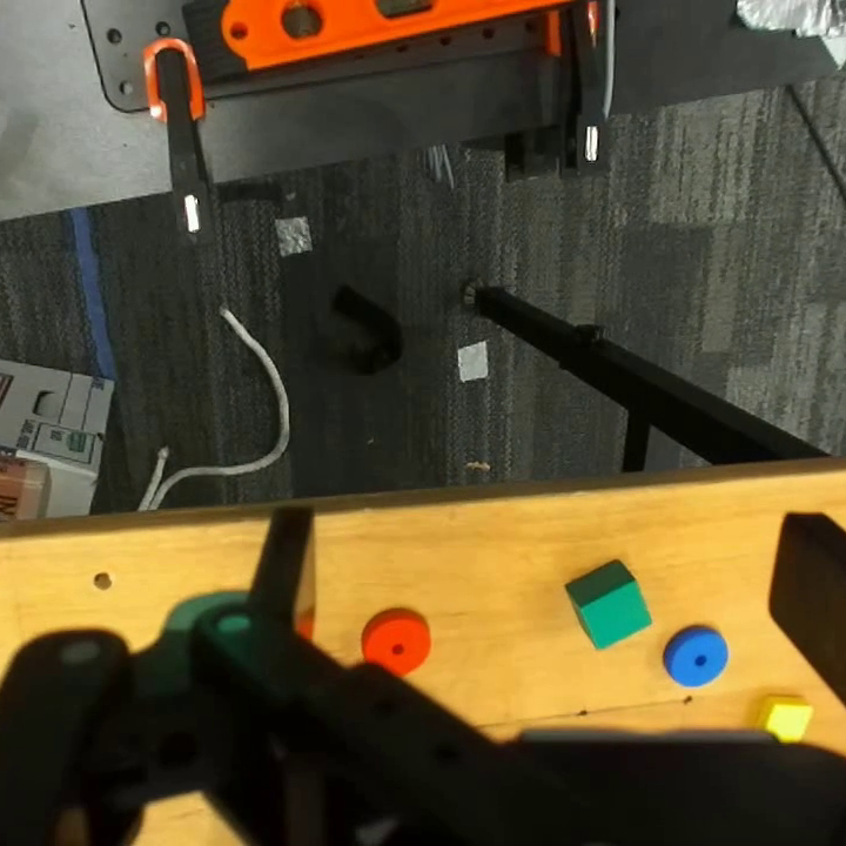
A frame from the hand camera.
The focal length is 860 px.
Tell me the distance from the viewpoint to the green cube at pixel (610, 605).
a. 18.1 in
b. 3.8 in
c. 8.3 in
a. 18.1 in
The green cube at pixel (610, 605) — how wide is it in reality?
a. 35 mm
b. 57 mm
a. 35 mm
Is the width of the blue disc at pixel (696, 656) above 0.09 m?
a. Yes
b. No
b. No
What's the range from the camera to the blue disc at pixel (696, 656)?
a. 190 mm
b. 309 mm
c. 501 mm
c. 501 mm
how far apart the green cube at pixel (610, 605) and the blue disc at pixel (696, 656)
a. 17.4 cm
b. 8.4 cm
b. 8.4 cm
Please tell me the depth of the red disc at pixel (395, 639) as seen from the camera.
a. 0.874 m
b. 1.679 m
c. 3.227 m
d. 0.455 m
d. 0.455 m
